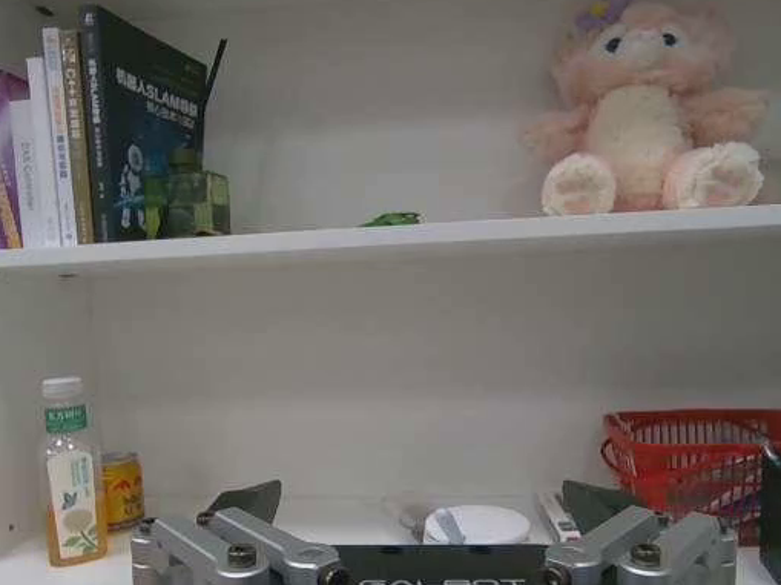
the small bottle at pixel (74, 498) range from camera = 65.7 centimetres
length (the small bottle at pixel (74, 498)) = 20.4 centimetres
